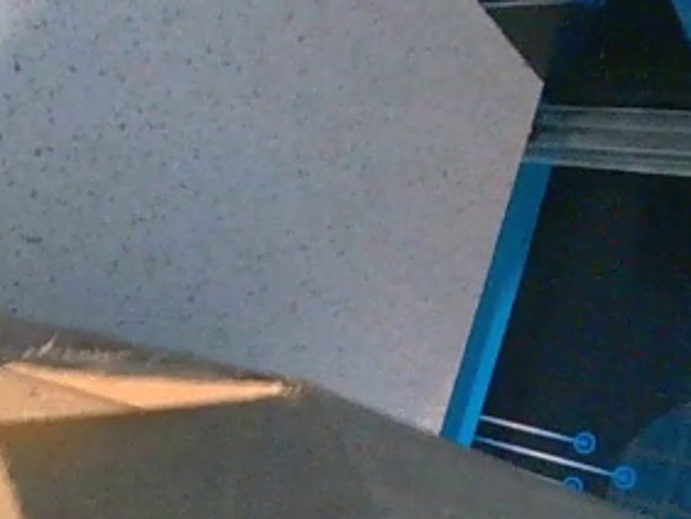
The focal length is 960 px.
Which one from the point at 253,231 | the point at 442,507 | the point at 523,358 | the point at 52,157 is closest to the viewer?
the point at 442,507

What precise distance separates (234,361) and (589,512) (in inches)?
13.58

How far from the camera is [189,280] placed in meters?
0.52

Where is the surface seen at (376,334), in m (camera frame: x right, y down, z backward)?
(0.022, 0.052, -0.655)

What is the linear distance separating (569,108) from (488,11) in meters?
0.14

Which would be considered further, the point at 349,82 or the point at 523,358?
the point at 523,358

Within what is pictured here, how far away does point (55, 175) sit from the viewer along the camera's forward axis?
443 millimetres

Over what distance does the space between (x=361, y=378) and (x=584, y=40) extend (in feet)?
0.97

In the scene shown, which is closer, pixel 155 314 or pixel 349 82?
pixel 155 314

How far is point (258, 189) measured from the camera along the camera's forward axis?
549 millimetres

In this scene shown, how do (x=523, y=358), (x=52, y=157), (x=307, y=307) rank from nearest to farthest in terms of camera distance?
(x=52, y=157) → (x=307, y=307) → (x=523, y=358)

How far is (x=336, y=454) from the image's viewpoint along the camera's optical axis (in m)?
0.15

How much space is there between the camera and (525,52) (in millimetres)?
753

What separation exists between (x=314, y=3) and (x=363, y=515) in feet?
1.52

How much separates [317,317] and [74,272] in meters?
0.18

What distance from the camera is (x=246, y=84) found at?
53.1 cm

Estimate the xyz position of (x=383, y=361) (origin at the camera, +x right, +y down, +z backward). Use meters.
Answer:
(0.027, 0.072, -0.667)

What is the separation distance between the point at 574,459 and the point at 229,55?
425mm

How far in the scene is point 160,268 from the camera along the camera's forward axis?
1.635 feet

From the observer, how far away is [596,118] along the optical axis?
2.622 ft

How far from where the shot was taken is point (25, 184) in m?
0.43

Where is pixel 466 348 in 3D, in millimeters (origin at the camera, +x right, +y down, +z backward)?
(102, 76, -793)
